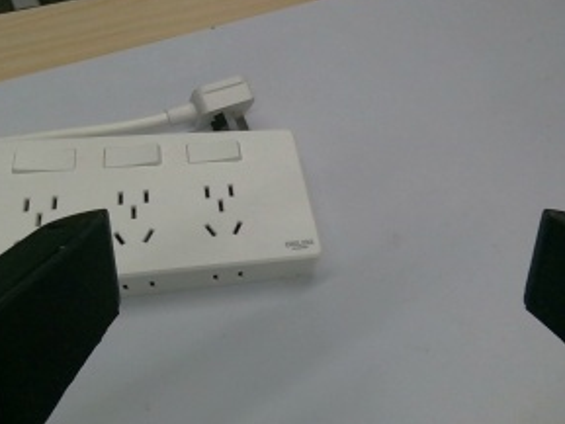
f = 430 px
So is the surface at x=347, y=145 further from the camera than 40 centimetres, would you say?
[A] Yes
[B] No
B
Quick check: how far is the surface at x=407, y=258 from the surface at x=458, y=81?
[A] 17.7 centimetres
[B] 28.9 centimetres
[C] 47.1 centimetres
A
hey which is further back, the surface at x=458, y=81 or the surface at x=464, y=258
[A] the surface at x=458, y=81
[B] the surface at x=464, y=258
A
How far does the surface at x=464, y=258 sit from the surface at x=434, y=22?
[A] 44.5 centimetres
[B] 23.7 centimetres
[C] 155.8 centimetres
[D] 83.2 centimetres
B
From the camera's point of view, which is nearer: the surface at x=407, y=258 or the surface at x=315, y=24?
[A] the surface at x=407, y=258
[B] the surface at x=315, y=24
A
